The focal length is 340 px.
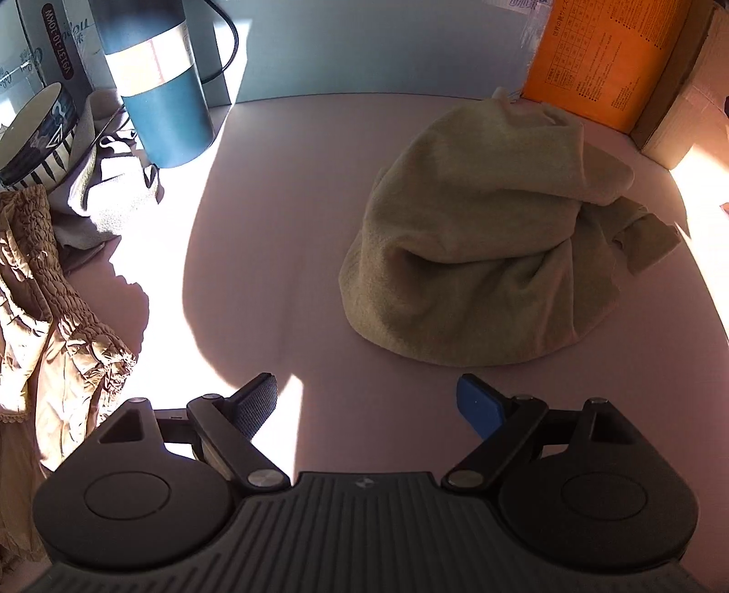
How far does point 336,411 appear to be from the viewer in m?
0.166

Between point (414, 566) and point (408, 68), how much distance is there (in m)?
0.374

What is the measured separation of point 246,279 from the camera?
0.655 ft

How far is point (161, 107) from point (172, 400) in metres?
0.210

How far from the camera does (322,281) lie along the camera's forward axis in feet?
0.664

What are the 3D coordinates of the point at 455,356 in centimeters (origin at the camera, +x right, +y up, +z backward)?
(4.8, -3.2, -17.4)

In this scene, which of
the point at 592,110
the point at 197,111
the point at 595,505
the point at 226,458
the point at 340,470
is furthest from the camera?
the point at 592,110

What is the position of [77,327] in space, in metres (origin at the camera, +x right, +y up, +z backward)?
(-0.174, -0.018, -0.151)

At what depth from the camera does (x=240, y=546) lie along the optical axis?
0.040m

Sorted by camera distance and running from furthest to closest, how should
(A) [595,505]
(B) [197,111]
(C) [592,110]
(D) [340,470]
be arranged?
(C) [592,110]
(B) [197,111]
(D) [340,470]
(A) [595,505]

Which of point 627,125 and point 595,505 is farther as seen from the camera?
point 627,125

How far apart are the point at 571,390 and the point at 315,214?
0.659 feet

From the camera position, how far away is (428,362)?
181mm

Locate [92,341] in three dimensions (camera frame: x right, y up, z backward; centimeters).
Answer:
(-15.5, -2.5, -14.7)

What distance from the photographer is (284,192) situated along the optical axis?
0.237 metres

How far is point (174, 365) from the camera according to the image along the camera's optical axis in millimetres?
170

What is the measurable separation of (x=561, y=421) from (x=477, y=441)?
0.086m

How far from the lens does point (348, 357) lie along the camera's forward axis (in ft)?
0.593

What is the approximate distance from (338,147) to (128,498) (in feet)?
0.908

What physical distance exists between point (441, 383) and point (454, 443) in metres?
0.033

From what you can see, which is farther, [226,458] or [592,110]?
[592,110]

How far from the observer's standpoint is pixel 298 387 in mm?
171

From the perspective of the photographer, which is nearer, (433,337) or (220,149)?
(433,337)
